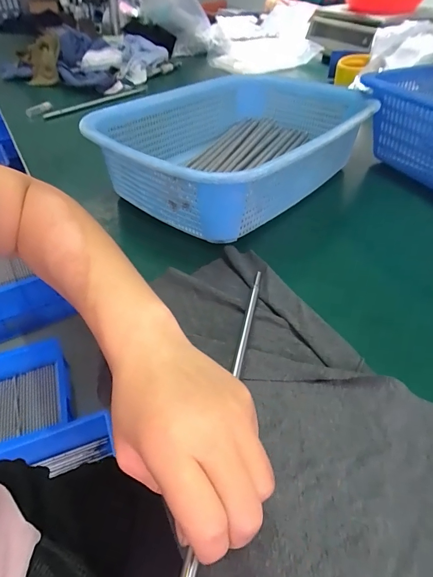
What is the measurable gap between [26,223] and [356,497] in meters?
0.278

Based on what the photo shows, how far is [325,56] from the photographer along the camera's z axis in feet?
2.881

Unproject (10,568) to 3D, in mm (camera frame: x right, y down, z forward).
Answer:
(-148, 200, 269)

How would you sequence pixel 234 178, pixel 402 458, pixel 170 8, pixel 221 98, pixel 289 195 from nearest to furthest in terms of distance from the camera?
pixel 402 458
pixel 234 178
pixel 289 195
pixel 221 98
pixel 170 8

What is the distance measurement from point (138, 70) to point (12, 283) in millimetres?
690

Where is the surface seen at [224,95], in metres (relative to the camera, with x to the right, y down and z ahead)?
(0.013, -0.284, 0.555)

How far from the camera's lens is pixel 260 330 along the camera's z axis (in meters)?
0.304

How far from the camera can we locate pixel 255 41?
3.028 feet

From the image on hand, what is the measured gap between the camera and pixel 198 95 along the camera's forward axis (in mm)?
531

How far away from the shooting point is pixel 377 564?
0.186 metres

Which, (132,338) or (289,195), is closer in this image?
(132,338)

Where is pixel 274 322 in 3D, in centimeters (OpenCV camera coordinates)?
(4.7, 2.8, 30.9)

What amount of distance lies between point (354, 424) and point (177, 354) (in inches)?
4.84

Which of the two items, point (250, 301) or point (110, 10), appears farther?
point (110, 10)

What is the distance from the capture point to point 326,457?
0.735 ft

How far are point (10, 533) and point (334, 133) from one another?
0.458 m

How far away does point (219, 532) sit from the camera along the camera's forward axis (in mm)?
155

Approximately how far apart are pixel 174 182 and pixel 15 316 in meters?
0.992

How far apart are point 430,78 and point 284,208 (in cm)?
30.9

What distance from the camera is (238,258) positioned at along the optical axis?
1.185 feet

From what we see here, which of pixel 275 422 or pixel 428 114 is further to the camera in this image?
pixel 428 114

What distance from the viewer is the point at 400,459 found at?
0.737ft

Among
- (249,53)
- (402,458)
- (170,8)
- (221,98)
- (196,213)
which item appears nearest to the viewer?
(402,458)
